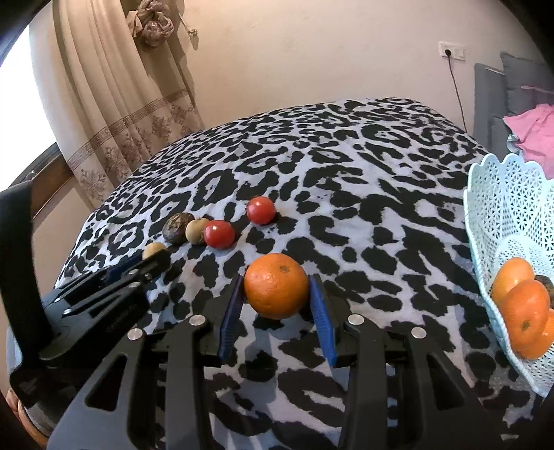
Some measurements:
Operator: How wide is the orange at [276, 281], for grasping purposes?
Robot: 0.036 m
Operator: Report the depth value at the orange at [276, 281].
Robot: 0.107 m
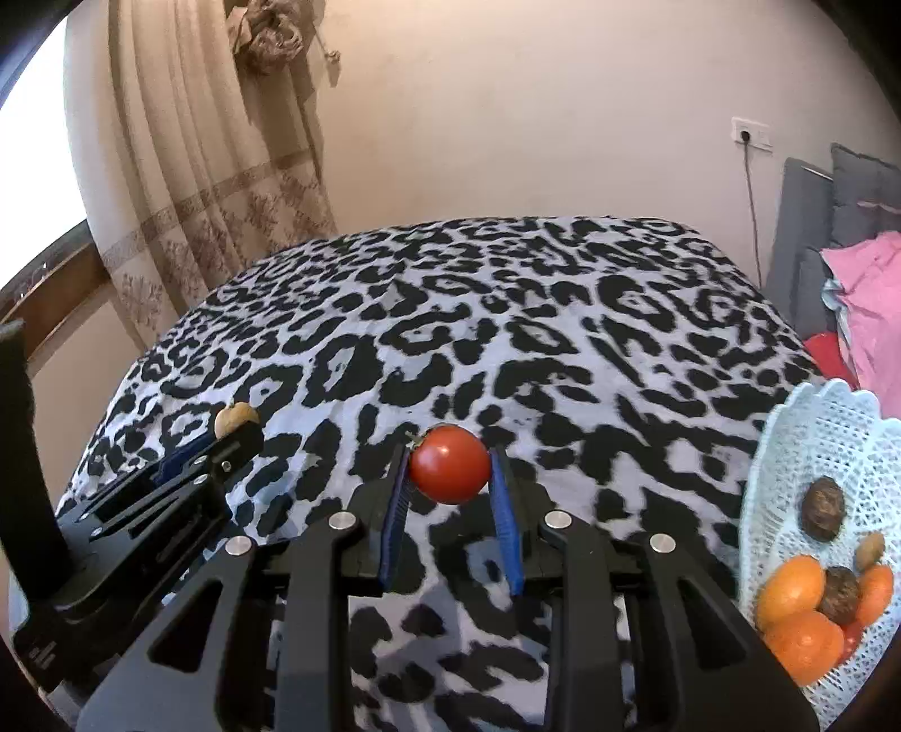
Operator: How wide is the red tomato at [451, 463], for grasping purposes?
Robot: 0.025 m
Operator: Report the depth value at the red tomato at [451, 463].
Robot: 0.105 m
